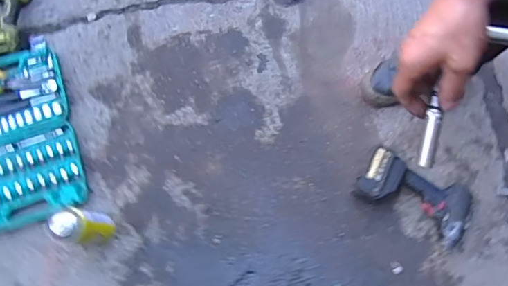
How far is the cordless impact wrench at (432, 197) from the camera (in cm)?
95.6
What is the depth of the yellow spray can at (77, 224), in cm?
85.3
